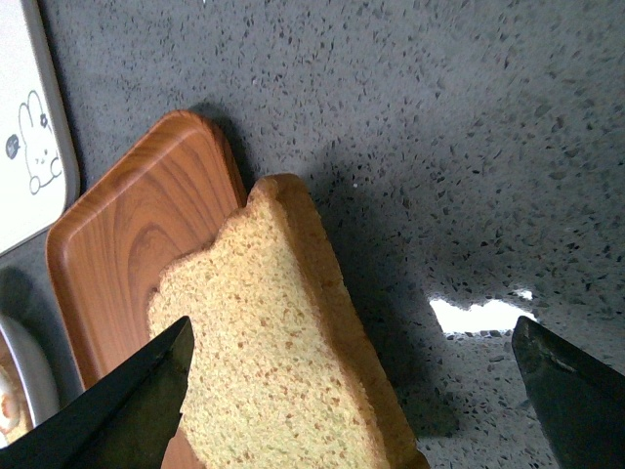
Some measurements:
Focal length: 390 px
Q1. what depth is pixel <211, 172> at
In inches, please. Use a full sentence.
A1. Pixel <211, 172> appears at a camera distance of 7.6 inches.

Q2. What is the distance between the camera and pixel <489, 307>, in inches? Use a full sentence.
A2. Measured from the camera, pixel <489, 307> is 5.1 inches away.

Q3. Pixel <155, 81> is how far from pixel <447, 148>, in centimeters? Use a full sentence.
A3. The direct distance between pixel <447, 148> and pixel <155, 81> works out to 16.7 centimeters.

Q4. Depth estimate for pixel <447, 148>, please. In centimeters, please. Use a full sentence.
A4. Pixel <447, 148> appears at a camera distance of 13.0 centimeters.

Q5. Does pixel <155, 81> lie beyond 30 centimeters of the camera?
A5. Nope.

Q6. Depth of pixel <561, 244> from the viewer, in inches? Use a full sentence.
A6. The range from the camera to pixel <561, 244> is 4.5 inches.

